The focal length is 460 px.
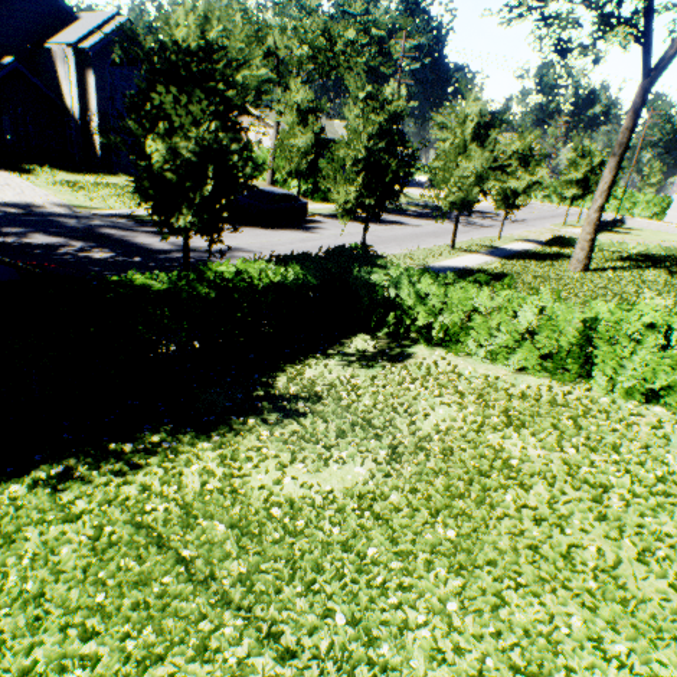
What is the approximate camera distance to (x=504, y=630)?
11.7 ft

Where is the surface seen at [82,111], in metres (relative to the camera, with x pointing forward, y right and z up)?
(29.33, -16.05, 14.28)

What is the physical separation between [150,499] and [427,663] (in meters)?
3.31

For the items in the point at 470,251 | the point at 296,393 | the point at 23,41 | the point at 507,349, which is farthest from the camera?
the point at 23,41

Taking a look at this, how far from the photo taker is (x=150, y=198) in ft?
33.9

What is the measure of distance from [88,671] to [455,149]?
899 inches

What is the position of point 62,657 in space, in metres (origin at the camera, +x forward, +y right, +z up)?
(3.42, -2.01, -2.33)

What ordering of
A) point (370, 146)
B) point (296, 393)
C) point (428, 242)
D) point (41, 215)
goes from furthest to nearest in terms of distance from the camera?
point (428, 242) → point (41, 215) → point (370, 146) → point (296, 393)

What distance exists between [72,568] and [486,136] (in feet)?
70.6

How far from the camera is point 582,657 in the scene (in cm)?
339

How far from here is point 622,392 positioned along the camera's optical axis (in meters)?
7.81

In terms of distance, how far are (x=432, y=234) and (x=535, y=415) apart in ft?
74.1

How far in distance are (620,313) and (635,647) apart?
5.61m

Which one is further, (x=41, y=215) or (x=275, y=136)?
(x=275, y=136)

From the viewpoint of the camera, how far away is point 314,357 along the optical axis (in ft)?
30.8

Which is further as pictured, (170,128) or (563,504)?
(170,128)

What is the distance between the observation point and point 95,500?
5167 mm

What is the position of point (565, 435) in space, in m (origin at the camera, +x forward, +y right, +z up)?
(6.58, 3.28, -1.40)

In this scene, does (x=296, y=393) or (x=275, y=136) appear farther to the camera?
(x=275, y=136)

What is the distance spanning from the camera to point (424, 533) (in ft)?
15.2

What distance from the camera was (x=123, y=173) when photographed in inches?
1238

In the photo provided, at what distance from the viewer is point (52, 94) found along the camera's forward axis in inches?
1160

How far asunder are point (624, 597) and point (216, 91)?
10.4 metres
